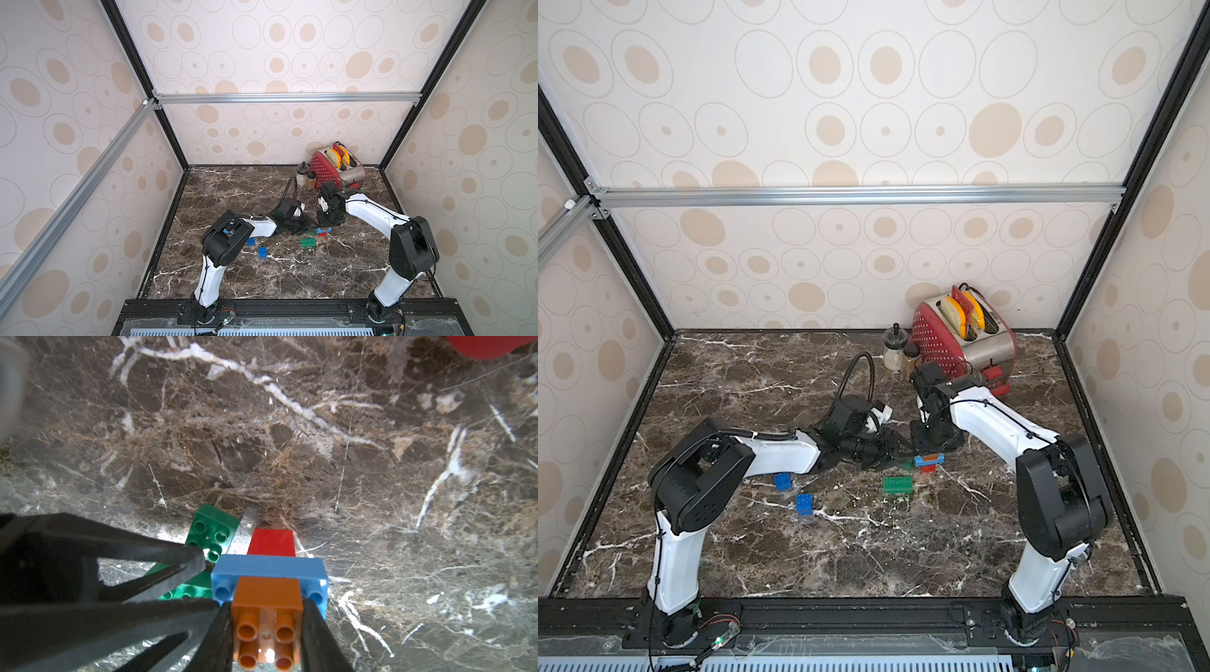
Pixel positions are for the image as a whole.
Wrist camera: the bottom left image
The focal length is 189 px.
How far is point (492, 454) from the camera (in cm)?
13.1
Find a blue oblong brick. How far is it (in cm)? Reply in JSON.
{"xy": [269, 565], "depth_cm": 10.9}
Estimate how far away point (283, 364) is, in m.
0.125
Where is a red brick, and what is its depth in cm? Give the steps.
Position in the image: (272, 542)
Opposite edges: (250, 541), (294, 543)
Apparent size = sqrt((294 - 250)**2 + (543 - 541)**2) = 44 px
Actual size ~ 3.2 cm
Distance = focal length * actual size / apparent size = 189 * 3.2 / 44 = 13.7 cm
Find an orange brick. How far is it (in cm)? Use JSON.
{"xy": [266, 591], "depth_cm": 9.0}
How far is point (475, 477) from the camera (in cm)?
13.6
